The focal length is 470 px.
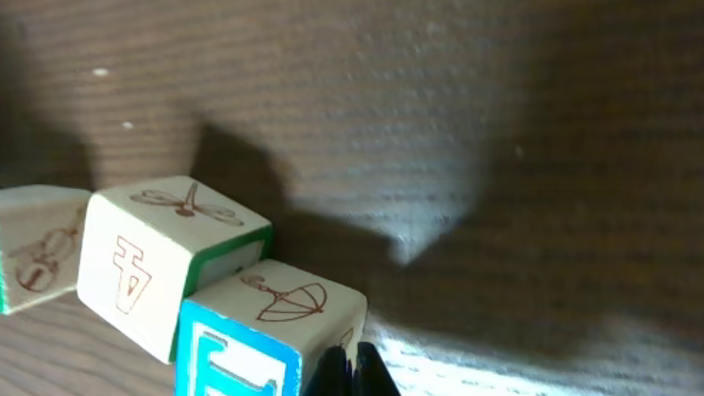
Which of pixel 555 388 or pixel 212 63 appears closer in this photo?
pixel 555 388

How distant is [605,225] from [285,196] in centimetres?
6.9

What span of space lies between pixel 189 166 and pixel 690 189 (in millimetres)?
111

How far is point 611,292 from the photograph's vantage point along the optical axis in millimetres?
86

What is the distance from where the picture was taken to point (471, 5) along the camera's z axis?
0.089 meters

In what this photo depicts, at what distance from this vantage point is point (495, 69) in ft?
0.291

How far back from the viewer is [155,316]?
9.8 centimetres

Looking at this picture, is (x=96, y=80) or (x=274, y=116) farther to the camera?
(x=96, y=80)

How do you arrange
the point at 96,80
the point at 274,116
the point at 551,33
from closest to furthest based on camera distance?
1. the point at 551,33
2. the point at 274,116
3. the point at 96,80

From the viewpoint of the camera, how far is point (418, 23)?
3.67 inches

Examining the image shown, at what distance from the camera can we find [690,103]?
0.077 m

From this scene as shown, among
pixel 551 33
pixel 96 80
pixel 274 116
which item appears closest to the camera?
pixel 551 33

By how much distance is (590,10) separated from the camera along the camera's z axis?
81 millimetres

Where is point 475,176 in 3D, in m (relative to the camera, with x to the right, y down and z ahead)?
(0.025, -0.004, 0.093)

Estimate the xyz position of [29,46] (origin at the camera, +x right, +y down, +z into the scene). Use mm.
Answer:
(-103, -48, 146)

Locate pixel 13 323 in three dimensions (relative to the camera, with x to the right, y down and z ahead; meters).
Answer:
(-0.136, 0.051, 0.181)

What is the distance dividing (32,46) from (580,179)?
0.529 feet

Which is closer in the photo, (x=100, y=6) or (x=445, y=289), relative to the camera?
(x=445, y=289)

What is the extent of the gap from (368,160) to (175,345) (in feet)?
0.191

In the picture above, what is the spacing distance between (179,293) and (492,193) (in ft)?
0.219

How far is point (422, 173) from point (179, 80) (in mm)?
70

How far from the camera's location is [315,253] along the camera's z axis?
112 mm

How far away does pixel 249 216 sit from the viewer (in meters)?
0.115
